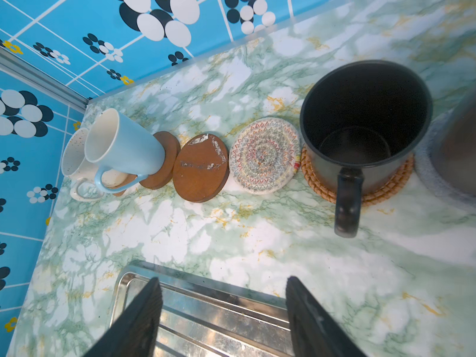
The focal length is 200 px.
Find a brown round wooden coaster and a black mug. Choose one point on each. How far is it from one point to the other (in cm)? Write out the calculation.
Brown round wooden coaster: pixel (201, 161), depth ≈ 32.5 cm
Black mug: pixel (366, 112), depth ≈ 19.7 cm
Gap in the image plane ≈ 17.9 cm
Depth gap = 32.5 - 19.7 = 12.8 cm
Distance = sqrt(gap in the image plane^2 + depth gap^2) = sqrt(17.9^2 + 12.8^2) = 22.0 cm
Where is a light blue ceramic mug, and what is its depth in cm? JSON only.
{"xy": [122, 148], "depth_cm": 28.9}
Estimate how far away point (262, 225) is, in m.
0.259
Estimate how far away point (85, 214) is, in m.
0.473
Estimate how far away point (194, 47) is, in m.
0.445
